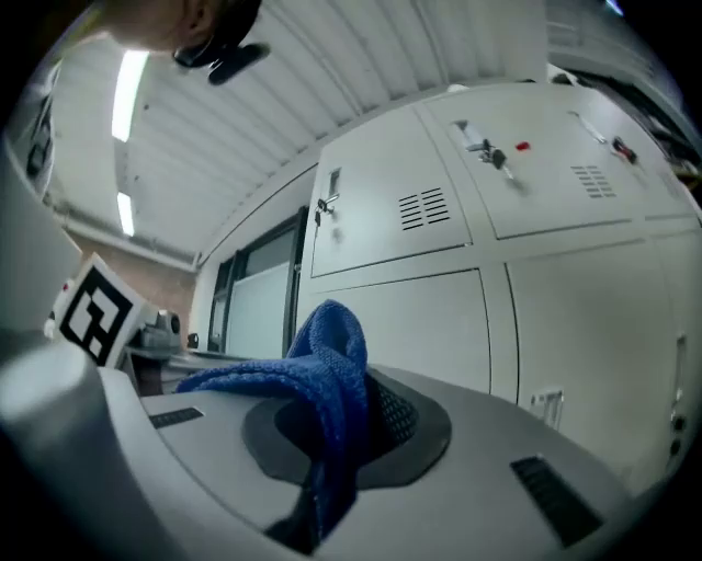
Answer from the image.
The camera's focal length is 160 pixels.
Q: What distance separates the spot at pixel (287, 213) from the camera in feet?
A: 6 feet.
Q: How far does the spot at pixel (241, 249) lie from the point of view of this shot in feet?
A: 8 feet.
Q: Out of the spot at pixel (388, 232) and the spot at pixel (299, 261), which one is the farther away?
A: The spot at pixel (299, 261).
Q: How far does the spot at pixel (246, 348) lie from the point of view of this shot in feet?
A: 6 feet.
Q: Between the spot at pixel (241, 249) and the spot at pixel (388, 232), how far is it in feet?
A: 10 feet.
